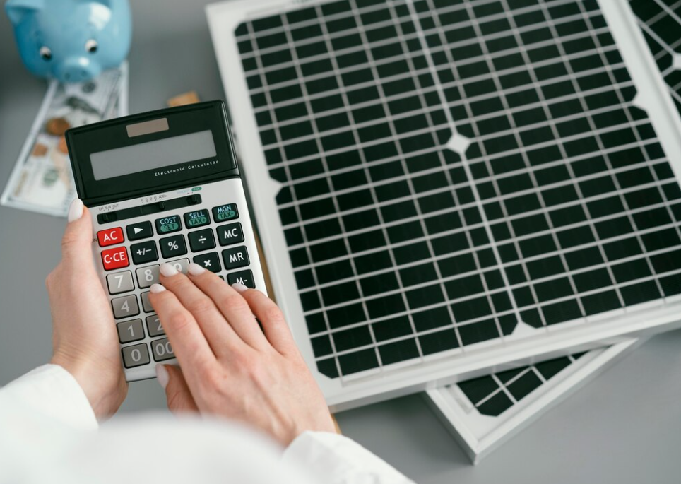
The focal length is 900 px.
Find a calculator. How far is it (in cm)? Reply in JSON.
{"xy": [161, 213], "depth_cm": 58.8}
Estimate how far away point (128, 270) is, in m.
0.575
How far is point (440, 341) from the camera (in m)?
0.666
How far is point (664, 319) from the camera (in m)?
0.665
